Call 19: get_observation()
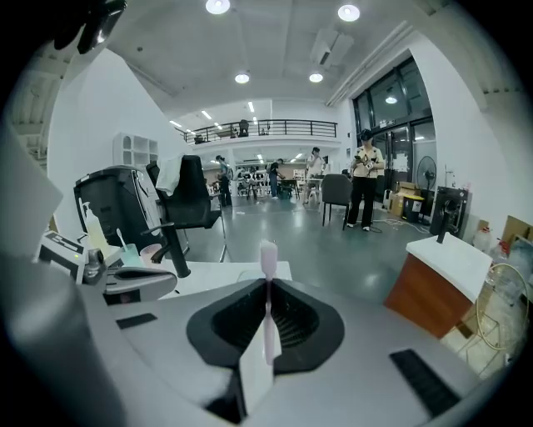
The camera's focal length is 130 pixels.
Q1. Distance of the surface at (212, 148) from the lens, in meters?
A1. 4.81

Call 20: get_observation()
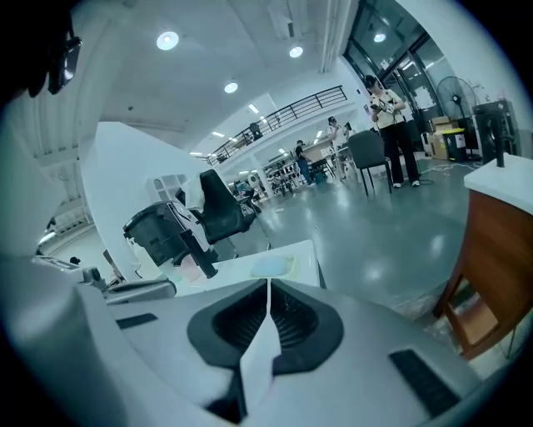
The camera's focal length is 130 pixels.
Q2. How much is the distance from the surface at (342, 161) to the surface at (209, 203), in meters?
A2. 3.37

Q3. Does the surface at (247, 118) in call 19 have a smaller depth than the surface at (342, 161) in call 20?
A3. No.

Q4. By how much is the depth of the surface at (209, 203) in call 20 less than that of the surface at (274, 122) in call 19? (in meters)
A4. 3.84

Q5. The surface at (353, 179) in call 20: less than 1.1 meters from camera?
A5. No.

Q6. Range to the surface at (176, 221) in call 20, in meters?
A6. 1.21

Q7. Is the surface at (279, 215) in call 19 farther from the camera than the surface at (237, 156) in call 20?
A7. No.

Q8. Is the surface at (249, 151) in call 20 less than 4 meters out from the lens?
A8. No.

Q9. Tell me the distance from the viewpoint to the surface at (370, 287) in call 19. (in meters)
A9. 0.71

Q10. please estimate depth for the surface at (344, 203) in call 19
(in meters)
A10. 1.56

